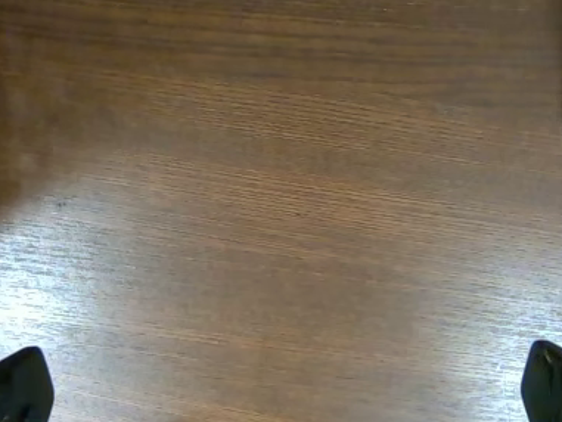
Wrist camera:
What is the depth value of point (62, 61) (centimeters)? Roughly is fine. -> 26 centimeters
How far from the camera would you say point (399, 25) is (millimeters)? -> 239 millimeters
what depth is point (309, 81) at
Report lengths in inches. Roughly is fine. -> 10 inches
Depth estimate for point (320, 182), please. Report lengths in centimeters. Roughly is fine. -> 27 centimeters
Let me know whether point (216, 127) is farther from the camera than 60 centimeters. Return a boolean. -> false
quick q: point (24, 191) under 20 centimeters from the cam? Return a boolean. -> false
